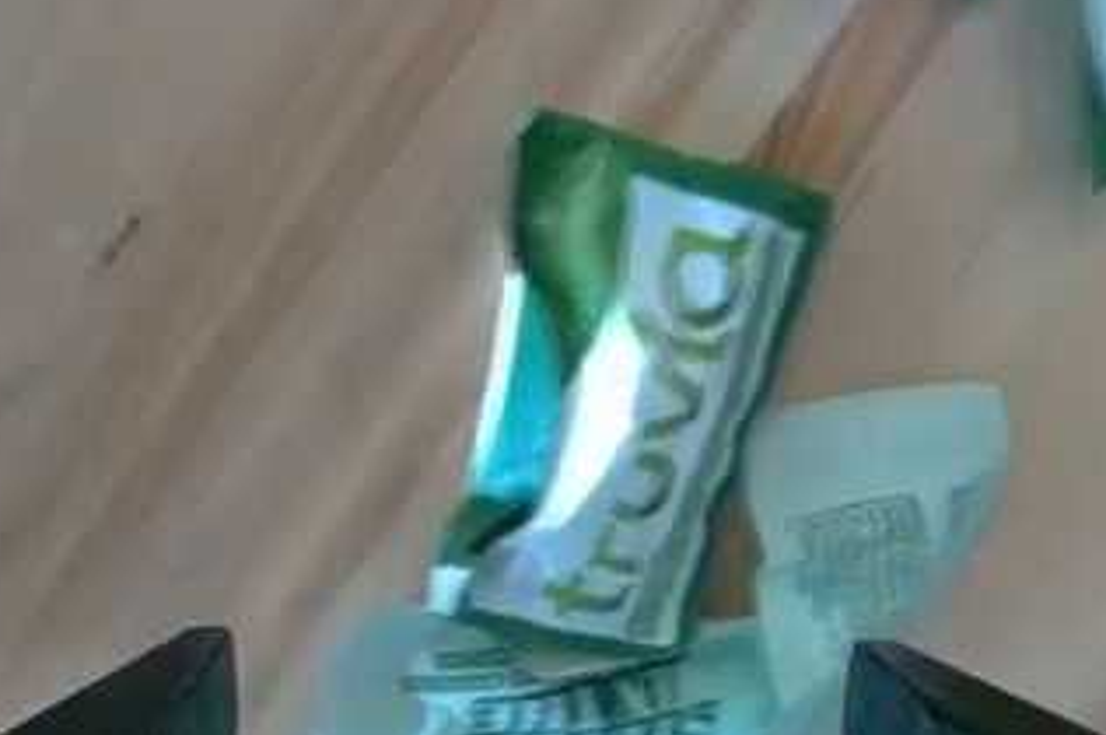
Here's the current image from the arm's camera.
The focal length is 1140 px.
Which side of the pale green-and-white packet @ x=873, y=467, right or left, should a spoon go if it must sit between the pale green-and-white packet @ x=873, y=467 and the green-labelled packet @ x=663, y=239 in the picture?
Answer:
left
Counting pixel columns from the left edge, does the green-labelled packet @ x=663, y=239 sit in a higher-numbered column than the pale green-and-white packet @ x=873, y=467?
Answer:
no
